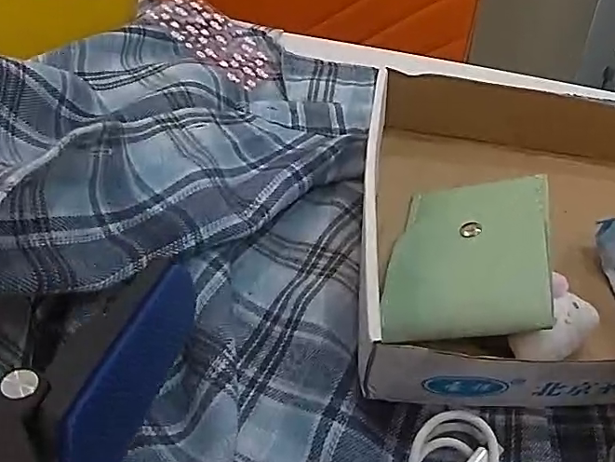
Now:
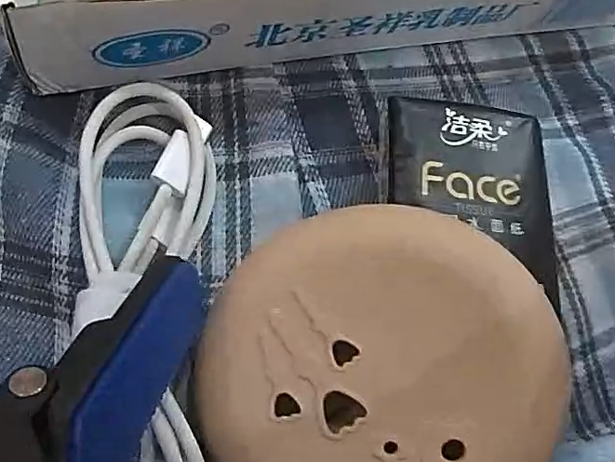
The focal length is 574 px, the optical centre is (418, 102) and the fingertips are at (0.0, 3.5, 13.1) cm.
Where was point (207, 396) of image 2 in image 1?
out of view
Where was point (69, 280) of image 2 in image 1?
out of view
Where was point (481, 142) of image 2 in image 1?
out of view
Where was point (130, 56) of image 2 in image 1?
[448, 389]
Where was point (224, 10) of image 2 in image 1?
[524, 371]
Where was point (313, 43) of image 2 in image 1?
[578, 396]
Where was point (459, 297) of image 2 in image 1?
out of view
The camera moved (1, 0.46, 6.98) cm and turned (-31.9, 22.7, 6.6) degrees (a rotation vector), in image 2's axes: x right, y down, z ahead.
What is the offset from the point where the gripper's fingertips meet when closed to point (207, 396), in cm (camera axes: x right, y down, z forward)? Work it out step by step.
Same point in image 1: out of view, so can't triangulate
Depth ≈ 10.0 cm
Right of the camera ≈ -4.3 cm
Down from the camera ≈ 6.0 cm
Offset = (right, down, depth) - fingertips = (-4.3, 6.0, 10.0) - (0.0, 3.5, 13.1) = (-4.3, 2.5, -3.1) cm
Between the fingers? maybe
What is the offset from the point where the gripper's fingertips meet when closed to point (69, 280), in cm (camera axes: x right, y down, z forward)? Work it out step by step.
Same point in image 1: out of view, so can't triangulate
Depth ≈ 11.2 cm
Right of the camera ≈ -8.2 cm
Down from the camera ≈ 4.2 cm
Offset = (right, down, depth) - fingertips = (-8.2, 4.2, 11.2) - (0.0, 3.5, 13.1) = (-8.2, 0.7, -1.9) cm
Between the fingers? no
